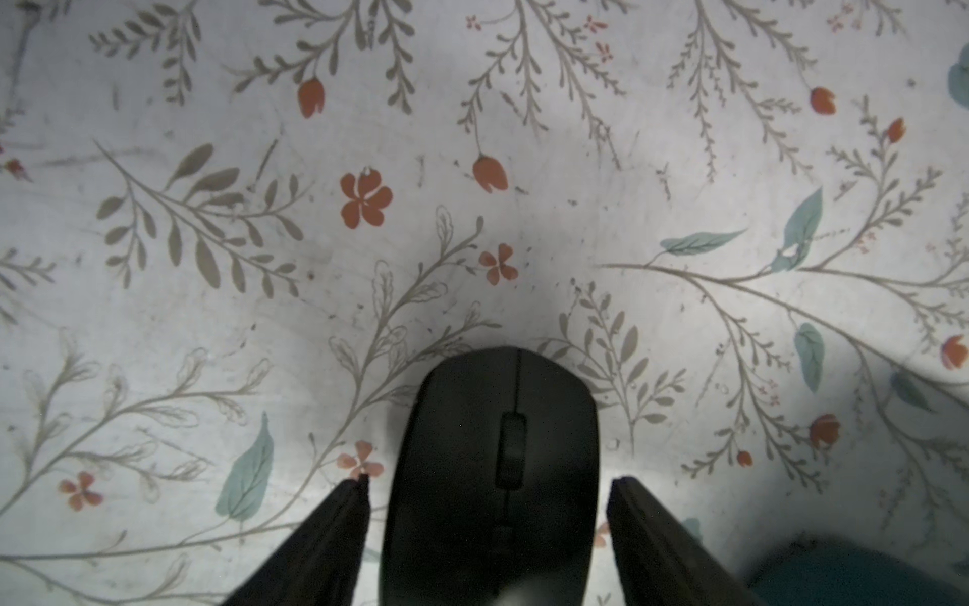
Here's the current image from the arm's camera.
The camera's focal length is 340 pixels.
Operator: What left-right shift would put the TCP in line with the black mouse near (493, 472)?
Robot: right: 0.002 metres
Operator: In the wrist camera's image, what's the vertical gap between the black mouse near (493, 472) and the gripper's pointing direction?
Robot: up: 0.012 metres
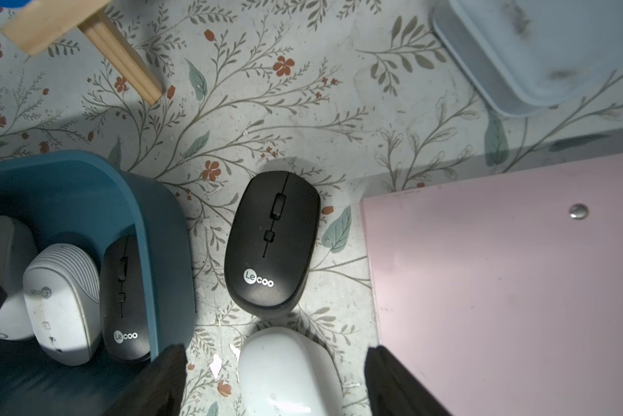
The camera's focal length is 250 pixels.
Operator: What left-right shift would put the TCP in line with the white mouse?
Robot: right: 0.008 metres
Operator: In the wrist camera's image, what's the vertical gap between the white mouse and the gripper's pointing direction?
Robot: down: 0.081 metres
